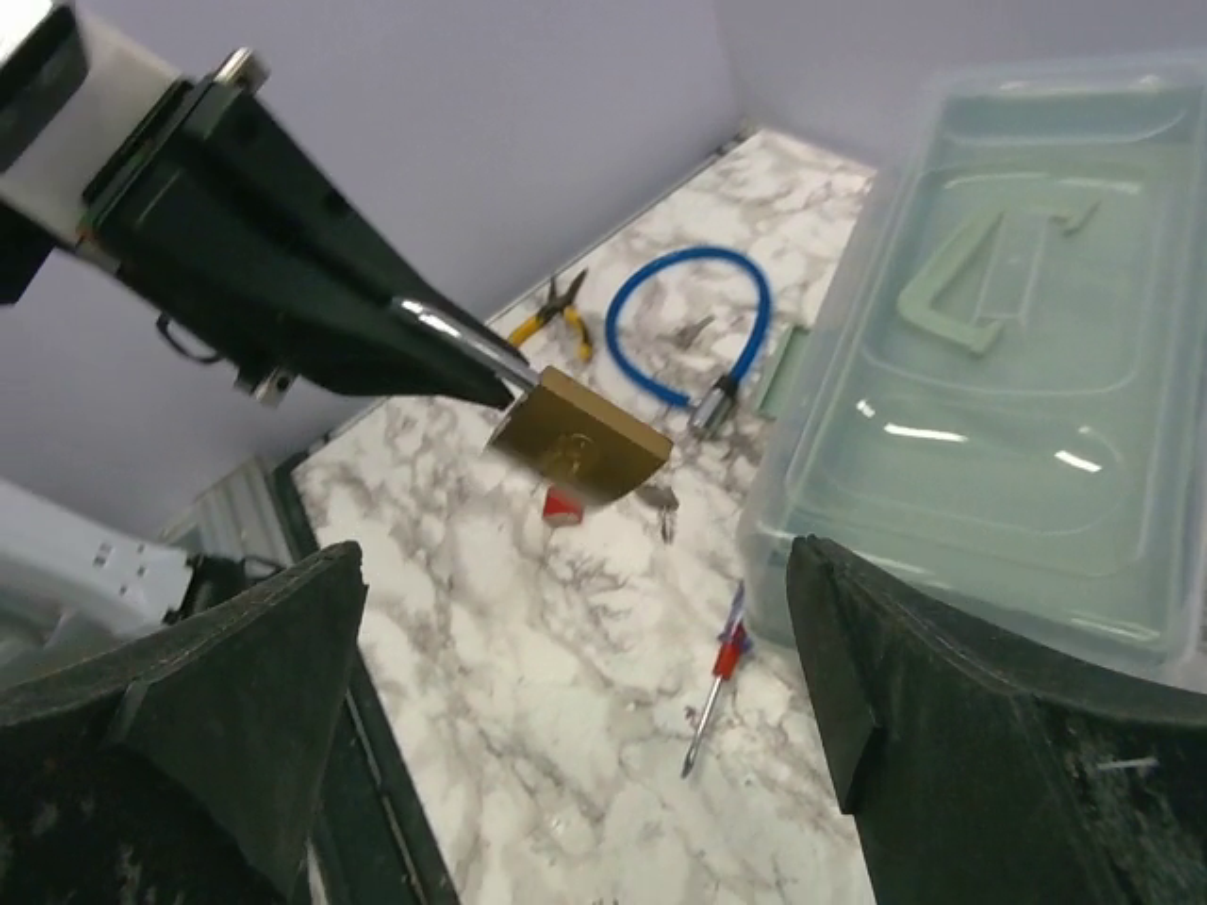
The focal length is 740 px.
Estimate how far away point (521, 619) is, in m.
0.632
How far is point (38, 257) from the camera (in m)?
0.294
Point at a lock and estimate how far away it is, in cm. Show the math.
Pixel: (562, 432)
Endpoints: (516, 403), (645, 482)
Span in the image = √((645 − 516)² + (482 − 403)²) = 151 px
Actual span ≈ 5.2 cm
Distance = focal length × actual span ÷ span in the image = 740 × 5.2 ÷ 151 = 25.5 cm
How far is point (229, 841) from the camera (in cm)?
9.6
